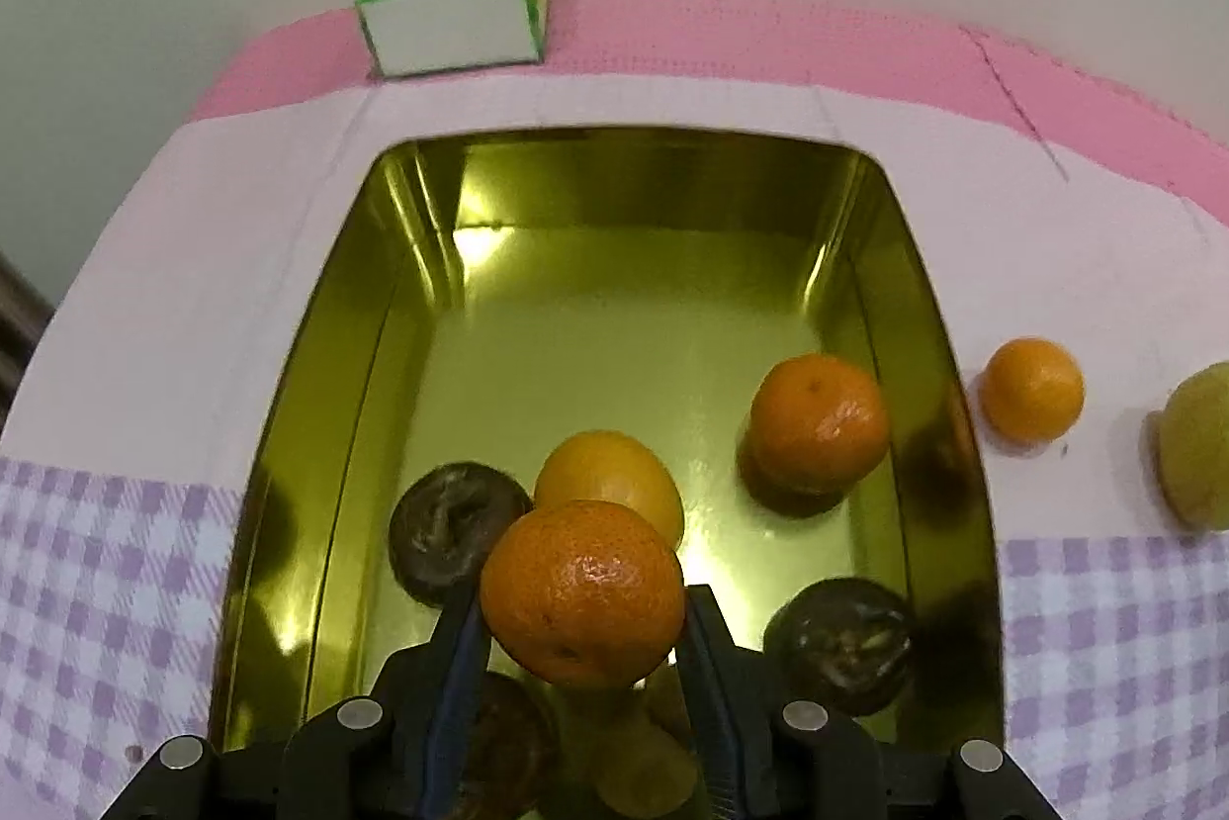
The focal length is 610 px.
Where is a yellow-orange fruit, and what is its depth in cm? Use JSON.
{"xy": [612, 479], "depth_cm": 14.1}
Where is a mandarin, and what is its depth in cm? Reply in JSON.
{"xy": [582, 590], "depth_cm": 9.8}
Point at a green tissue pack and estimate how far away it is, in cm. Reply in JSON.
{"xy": [461, 1], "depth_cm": 25.0}
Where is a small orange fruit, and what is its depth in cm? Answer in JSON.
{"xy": [1034, 390], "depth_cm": 15.2}
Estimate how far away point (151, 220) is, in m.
0.260
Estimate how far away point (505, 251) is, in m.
0.218
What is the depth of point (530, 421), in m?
0.187
